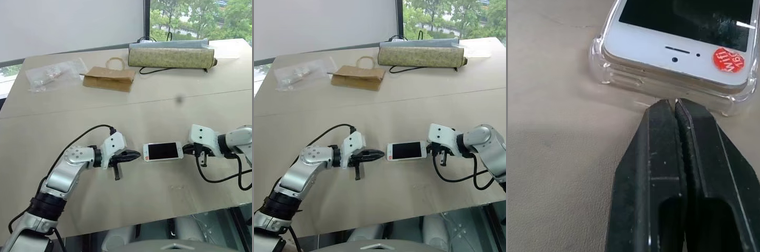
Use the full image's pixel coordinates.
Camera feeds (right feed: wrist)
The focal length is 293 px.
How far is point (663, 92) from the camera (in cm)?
11.0
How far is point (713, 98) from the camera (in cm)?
10.7
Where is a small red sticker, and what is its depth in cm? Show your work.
Pixel: (729, 57)
Edges: (712, 55), (743, 67)
Apparent size = sqrt((743 - 712)^2 + (67 - 55)^2) = 33 px
True size ≈ 1.2 cm
Depth = focal length * true size / apparent size = 293 * 1.2 / 33 = 10.7 cm
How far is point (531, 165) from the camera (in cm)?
9.4
